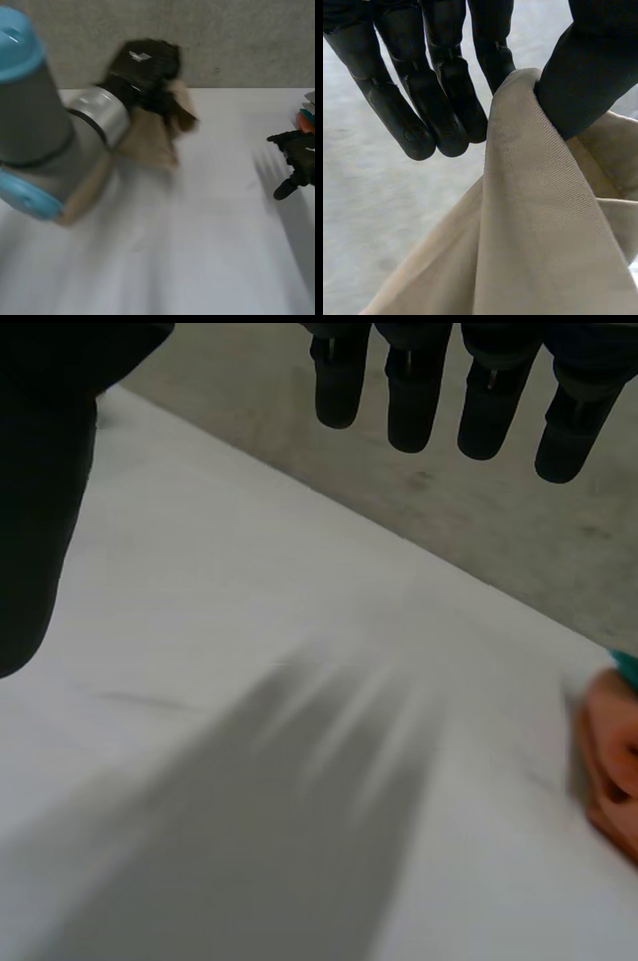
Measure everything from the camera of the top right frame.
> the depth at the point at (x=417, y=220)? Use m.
About 0.644 meters.
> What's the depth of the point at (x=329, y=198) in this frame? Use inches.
About 21.6 inches.
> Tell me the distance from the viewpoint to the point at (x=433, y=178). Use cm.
About 68.5 centimeters.
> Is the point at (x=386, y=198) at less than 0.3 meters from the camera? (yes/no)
No.
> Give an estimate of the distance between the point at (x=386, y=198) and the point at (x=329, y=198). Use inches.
About 4.7 inches.
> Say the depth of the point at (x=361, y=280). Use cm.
About 55.6 centimeters.
